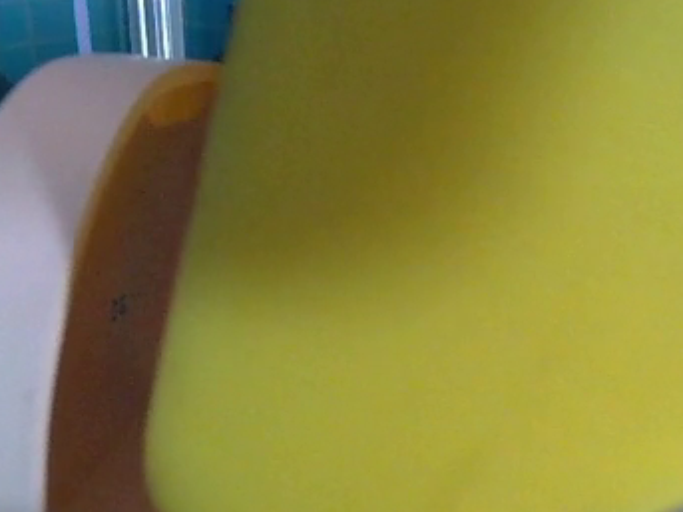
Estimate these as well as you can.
Q1. Which of the two, the spot at (106, 12) or the spot at (8, 311), is further from the camera?
A1. spot at (106, 12)

Q2. Estimate, in the real 3D scene, the distance from the spot at (106, 12) to the spot at (10, 180). (Unit: mm)
A2. 745

Q3. Where along the depth axis is the spot at (50, 497), counting from the camera, in mm?
A3. 46

Q4. The spot at (10, 180): more than 19 millimeters from the lens or not?
A4. Yep

